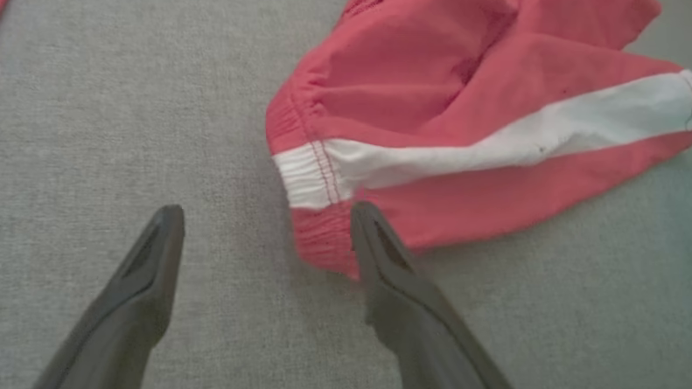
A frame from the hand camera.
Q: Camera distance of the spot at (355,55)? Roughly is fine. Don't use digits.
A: Sixteen centimetres
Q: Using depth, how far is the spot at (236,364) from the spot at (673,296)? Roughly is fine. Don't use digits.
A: Twenty-four centimetres
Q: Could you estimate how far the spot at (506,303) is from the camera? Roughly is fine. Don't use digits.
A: Twenty-one centimetres
